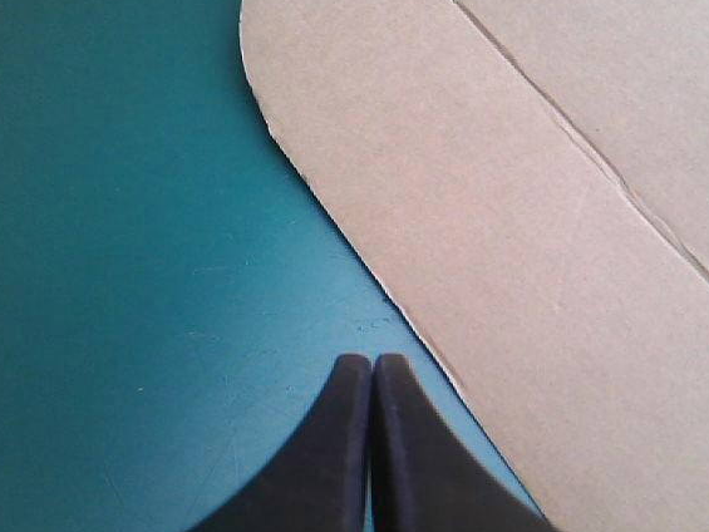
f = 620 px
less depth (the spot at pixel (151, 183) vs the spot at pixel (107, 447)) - The spot at pixel (107, 447)
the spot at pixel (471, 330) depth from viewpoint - 24 cm
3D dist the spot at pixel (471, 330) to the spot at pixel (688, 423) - 8 cm
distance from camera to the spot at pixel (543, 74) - 28 cm
